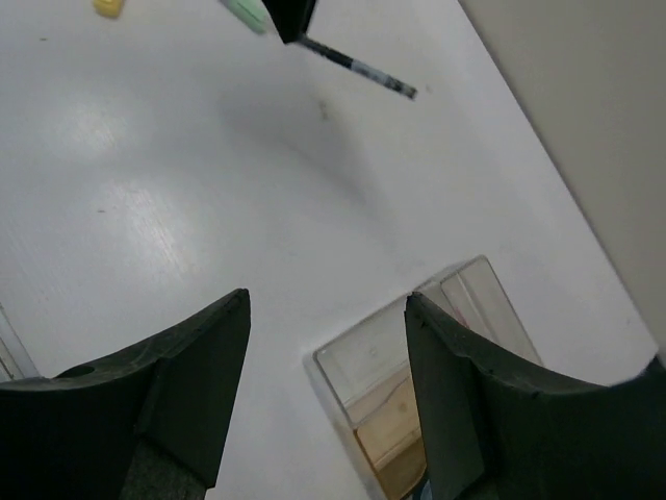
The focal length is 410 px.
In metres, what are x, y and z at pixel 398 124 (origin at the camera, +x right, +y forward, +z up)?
(0.074, 0.542, 0.162)

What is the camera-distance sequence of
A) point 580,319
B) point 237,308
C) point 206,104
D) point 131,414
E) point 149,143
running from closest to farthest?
point 131,414 < point 237,308 < point 149,143 < point 206,104 < point 580,319

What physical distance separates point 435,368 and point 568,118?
1.999 ft

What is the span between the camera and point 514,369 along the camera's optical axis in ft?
0.26

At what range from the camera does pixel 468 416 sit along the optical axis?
0.237 feet

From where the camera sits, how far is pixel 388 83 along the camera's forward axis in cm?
34.3

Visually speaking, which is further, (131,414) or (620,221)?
(620,221)

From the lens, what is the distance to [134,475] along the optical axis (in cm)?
7.2

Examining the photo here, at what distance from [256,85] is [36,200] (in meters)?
0.26

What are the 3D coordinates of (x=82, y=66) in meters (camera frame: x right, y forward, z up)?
(-0.269, 0.418, 0.187)

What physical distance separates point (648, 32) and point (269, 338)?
547 mm

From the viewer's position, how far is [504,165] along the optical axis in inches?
23.30

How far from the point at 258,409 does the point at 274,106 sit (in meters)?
0.34

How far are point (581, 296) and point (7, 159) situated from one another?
2.334 feet

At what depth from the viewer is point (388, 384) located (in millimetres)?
461

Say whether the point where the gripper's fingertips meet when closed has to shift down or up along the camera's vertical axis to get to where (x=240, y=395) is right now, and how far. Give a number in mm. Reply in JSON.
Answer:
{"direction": "down", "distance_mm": 129}

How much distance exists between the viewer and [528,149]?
2.018 ft

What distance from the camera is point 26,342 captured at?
0.35 metres

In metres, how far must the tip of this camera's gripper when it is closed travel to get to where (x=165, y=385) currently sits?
0.07

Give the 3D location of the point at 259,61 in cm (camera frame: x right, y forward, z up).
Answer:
(-9.9, 48.9, 22.2)

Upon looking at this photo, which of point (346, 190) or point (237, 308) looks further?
point (346, 190)

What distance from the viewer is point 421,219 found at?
0.52 metres

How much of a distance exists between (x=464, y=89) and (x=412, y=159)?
157 mm

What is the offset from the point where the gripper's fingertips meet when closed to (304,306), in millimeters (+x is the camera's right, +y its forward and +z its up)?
(-35, 298, -46)

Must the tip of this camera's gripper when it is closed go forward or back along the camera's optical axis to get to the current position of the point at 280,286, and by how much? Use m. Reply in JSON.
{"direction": "forward", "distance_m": 0.294}

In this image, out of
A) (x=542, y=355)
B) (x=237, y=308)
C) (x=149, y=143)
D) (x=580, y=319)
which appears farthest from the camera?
(x=580, y=319)

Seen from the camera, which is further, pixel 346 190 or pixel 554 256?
pixel 554 256
